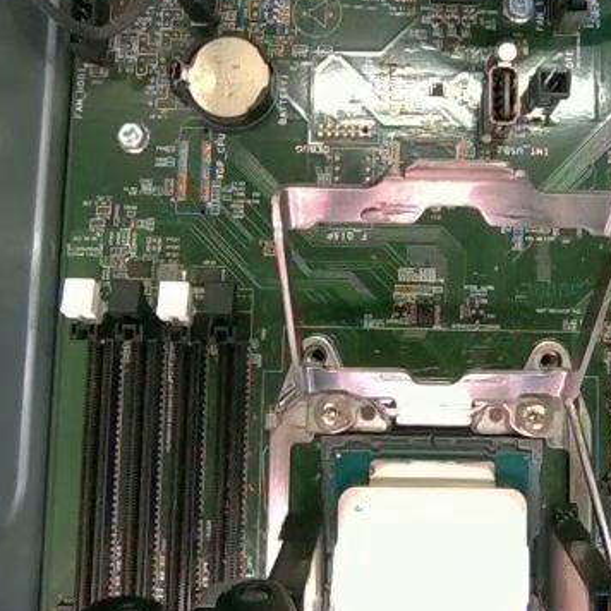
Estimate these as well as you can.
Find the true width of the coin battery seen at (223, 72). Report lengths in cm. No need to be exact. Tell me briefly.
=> The true width of the coin battery seen at (223, 72) is 2 cm.
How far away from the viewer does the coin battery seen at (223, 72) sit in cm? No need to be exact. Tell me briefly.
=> From the lens, the coin battery seen at (223, 72) is about 16 cm away.
